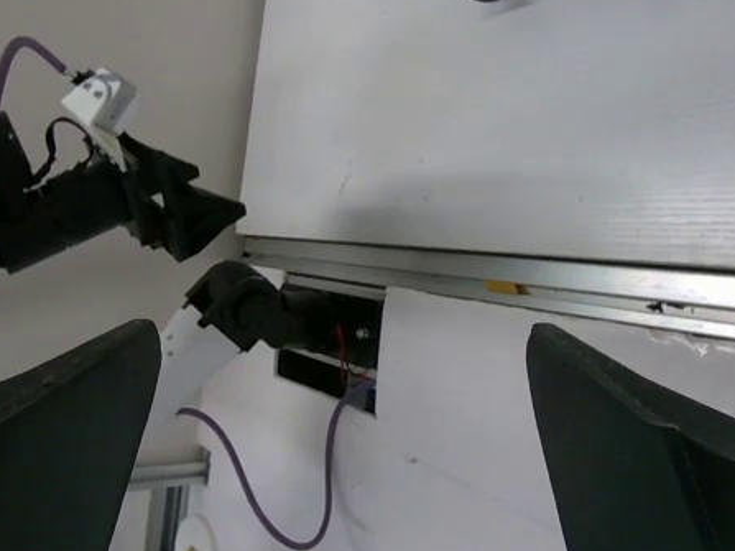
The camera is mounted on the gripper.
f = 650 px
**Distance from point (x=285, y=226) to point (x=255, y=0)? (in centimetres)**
The vector from point (x=255, y=0) to point (x=285, y=226) has a length of 37.1 centimetres.

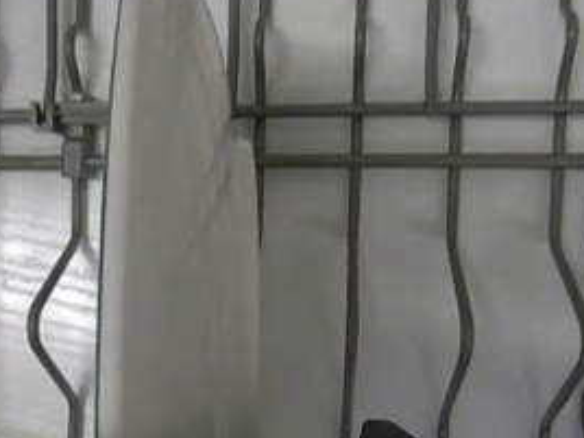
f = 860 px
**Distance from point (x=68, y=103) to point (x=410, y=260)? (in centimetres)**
The vector from point (x=410, y=260) to point (x=68, y=103) has a length of 11.7 centimetres.

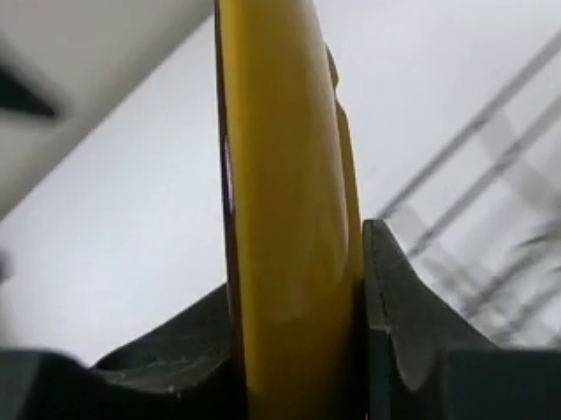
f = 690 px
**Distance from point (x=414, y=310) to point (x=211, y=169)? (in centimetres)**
The vector from point (x=211, y=169) to point (x=414, y=310) has a length of 57.9 centimetres.

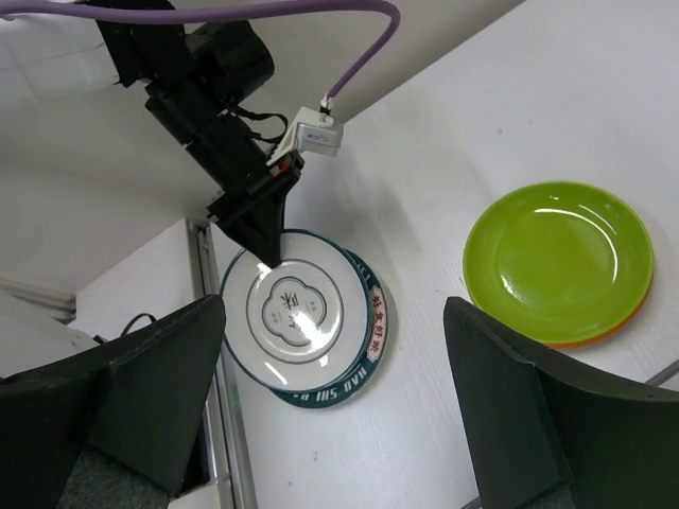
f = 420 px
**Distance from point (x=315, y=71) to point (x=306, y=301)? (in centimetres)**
The vector from point (x=306, y=301) to point (x=315, y=71) has a length of 29.8 centimetres.

